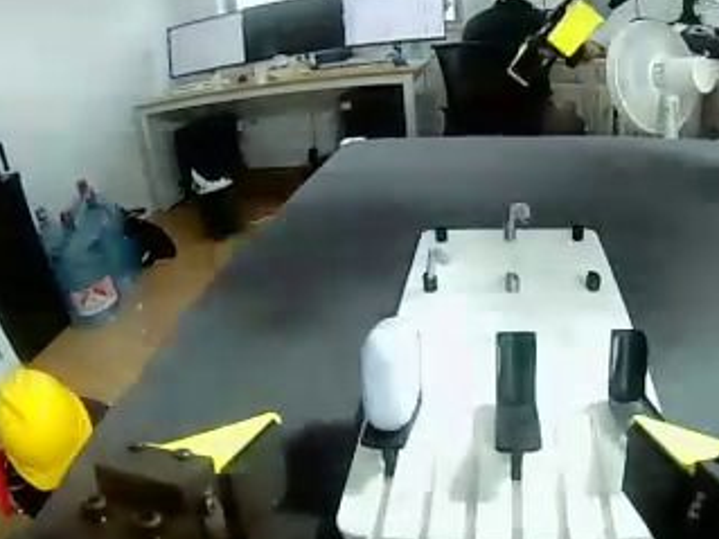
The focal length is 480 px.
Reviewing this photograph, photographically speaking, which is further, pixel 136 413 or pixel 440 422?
pixel 136 413

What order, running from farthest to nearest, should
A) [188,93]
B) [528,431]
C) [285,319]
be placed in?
[188,93], [285,319], [528,431]

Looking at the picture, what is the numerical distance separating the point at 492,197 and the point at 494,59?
1350 mm

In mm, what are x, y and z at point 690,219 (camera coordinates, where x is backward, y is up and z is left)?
(-389, 48, -329)

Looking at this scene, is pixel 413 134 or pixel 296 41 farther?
pixel 296 41

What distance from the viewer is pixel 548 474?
0.623ft

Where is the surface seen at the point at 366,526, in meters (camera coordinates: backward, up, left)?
(-0.186, -0.112, 0.001)

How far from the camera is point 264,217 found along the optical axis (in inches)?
97.93

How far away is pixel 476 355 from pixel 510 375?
0.172 feet

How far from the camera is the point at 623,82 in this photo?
102.2 cm

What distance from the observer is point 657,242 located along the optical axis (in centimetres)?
36.1

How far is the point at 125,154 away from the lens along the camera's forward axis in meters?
2.554

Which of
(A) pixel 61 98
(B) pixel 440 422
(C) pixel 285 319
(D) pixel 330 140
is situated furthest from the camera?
(D) pixel 330 140

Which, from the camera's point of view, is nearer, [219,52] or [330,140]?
[219,52]

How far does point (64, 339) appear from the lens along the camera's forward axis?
1760 millimetres

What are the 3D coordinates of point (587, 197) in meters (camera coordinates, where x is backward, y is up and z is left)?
(-0.467, 0.078, -0.244)

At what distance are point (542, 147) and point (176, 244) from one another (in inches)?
85.33

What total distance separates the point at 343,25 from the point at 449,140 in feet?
6.722

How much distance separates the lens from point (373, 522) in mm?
187

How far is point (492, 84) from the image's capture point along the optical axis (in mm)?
1649

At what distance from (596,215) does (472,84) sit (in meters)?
1.422

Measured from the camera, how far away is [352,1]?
2347mm

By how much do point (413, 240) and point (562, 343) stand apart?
198 mm
